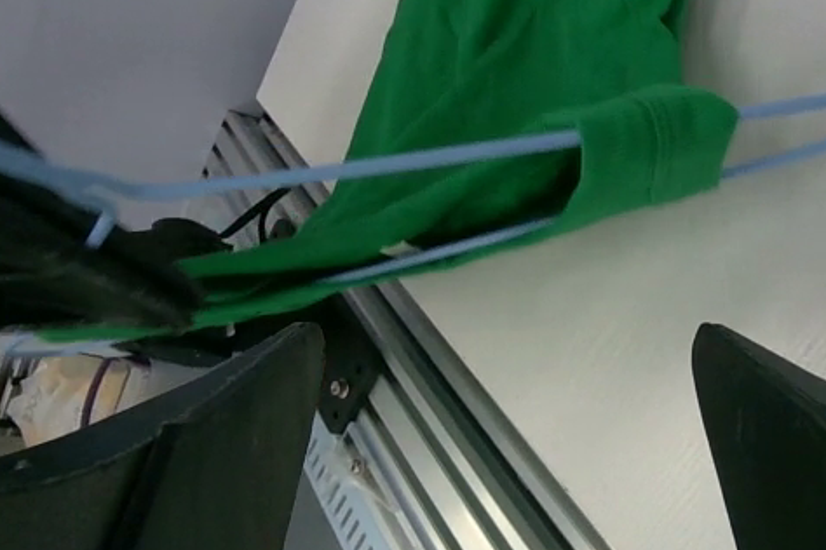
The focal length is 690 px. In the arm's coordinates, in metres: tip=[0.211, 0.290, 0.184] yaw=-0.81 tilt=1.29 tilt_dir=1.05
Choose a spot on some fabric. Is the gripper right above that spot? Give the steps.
Fabric: pixel (535, 23)
Going straight down, the gripper lands at: (810, 391)
Error right in the image: about -0.116 m
Error up in the image: about 0.213 m
Image right, in the arm's axes = (cos(yaw), sin(yaw)) = (cos(-0.81), sin(-0.81)) = (0.689, -0.724)
Image up, in the arm's axes = (-sin(yaw), cos(yaw)) = (0.724, 0.689)
Move = error right * image right + error up * image up = -0.116 * (0.689, -0.724) + 0.213 * (0.724, 0.689) = (0.074, 0.231) m
Target = tip + move = (0.211, 0.290) + (0.074, 0.231) = (0.285, 0.521) m
Distance to move = sqrt(0.074^2 + 0.231^2) = 0.243 m
Lined up (within 0.02 m)? 0.243 >= 0.02, so no
